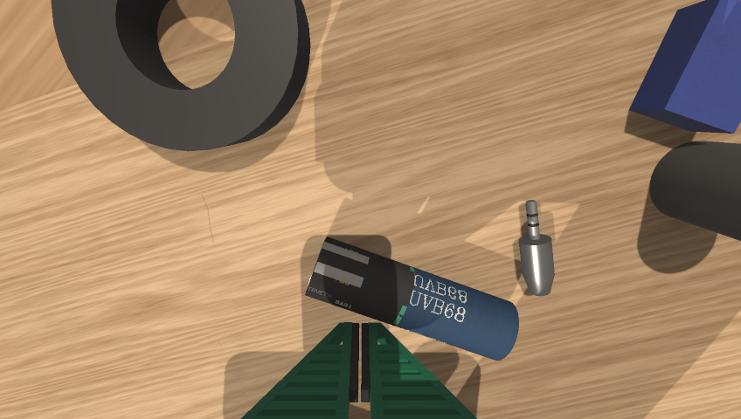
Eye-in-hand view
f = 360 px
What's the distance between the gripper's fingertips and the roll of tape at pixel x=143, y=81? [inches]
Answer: about 4.0 in
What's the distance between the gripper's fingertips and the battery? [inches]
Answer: about 0.9 in
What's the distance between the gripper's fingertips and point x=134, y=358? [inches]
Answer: about 3.8 in
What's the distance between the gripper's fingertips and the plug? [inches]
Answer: about 2.6 in
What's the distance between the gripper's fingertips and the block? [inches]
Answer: about 5.0 in
